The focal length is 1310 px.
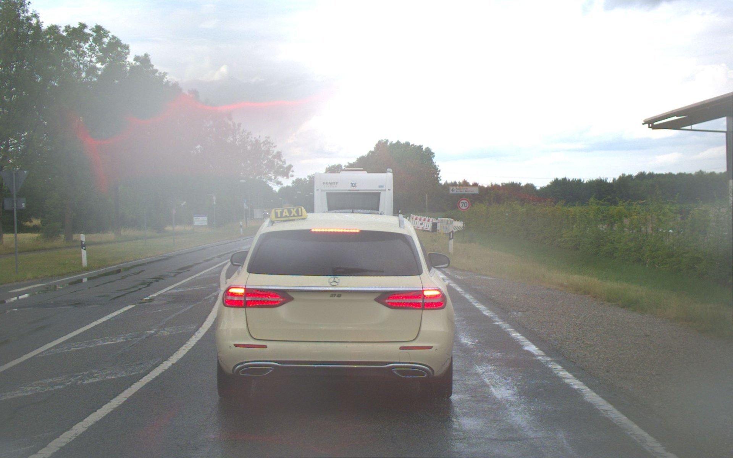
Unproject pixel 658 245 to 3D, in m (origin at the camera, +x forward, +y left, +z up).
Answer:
(34.47, -7.76, -0.55)

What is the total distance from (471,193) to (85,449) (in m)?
54.3

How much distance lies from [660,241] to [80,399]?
26211 millimetres

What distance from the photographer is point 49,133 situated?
61.4 metres

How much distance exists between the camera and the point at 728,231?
27893mm

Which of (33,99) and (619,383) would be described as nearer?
(619,383)

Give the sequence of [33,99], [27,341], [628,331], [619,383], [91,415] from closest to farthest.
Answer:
[91,415], [619,383], [27,341], [628,331], [33,99]

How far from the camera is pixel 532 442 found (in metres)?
8.62

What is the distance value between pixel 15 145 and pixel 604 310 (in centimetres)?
4728

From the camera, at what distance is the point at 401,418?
30.3 ft

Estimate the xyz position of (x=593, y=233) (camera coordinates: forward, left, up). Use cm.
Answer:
(4418, -774, -29)

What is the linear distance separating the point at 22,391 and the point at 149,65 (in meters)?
68.2

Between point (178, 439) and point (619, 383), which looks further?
point (619, 383)

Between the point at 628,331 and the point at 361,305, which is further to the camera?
the point at 628,331

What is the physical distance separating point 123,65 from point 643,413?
229 ft

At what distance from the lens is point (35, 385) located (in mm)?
11259

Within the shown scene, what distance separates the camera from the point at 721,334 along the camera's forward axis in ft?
57.6

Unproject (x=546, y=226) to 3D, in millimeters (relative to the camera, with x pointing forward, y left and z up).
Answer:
(56554, -7872, -75)

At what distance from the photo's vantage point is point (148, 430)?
8.90 metres

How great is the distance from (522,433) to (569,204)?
4386 cm

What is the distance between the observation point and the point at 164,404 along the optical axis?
395 inches

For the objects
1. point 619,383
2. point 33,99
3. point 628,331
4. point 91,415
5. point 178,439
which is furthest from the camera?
point 33,99

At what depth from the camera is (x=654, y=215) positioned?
115 feet
